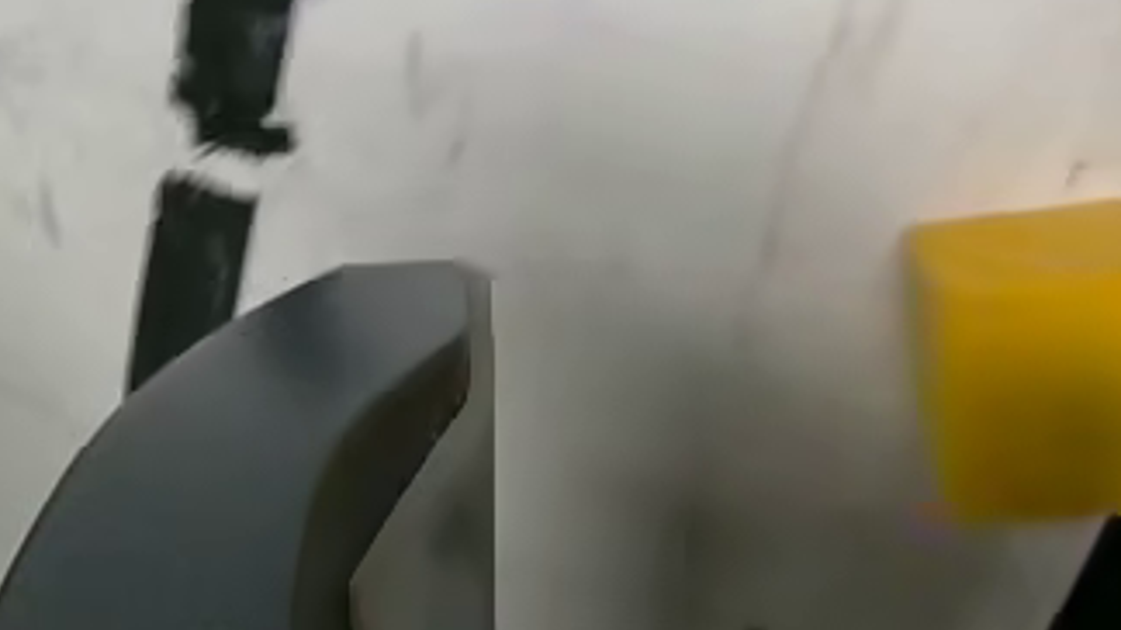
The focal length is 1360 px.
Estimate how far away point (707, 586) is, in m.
0.268
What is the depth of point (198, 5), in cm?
23.6
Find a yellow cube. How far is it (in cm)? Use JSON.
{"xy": [1070, 327], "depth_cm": 19.8}
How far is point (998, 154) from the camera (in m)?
0.227
